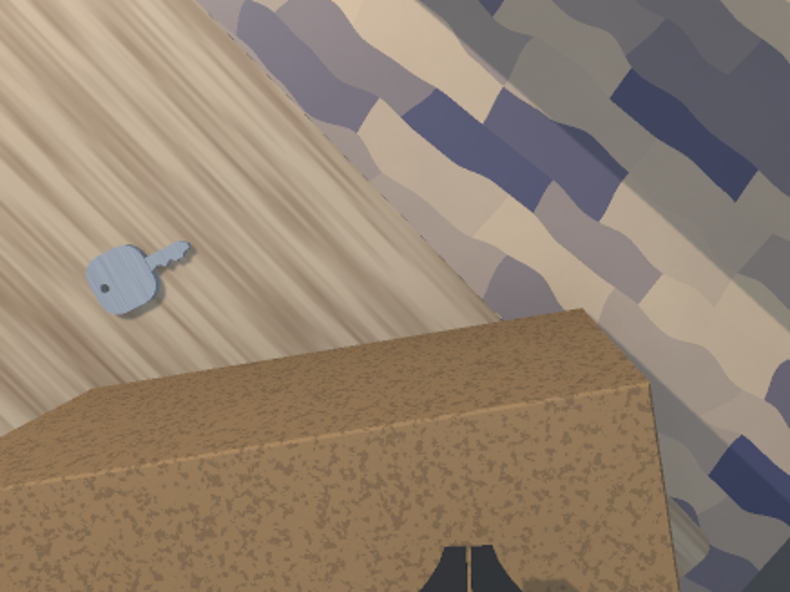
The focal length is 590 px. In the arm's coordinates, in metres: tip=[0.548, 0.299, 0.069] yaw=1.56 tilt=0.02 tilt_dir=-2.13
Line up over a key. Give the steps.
Key: pixel (129, 276)
Spot straight below the gripper: (469, 532)
Error right in the picture ≈ -0.144 m
Error up in the picture ≈ 0.059 m
Picture right, in the arm's axes = (cos(yaw), sin(yaw)) = (cos(1.56), sin(1.56)) = (0.011, 1.000)
Picture up, in the arm's axes = (-sin(yaw), cos(yaw)) = (-1.000, 0.011)
Move = error right * picture right + error up * picture up = -0.144 * (0.011, 1.000) + 0.059 * (-1.000, 0.011) = (-0.061, -0.143) m
Goal = tip + move = (0.548, 0.299) + (-0.061, -0.143) = (0.487, 0.156) m
Distance to move = sqrt((-0.061)^2 + (-0.143)^2) = 0.155 m
Lined up to begin with (within 0.02 m)? 0.155 >= 0.02, so no
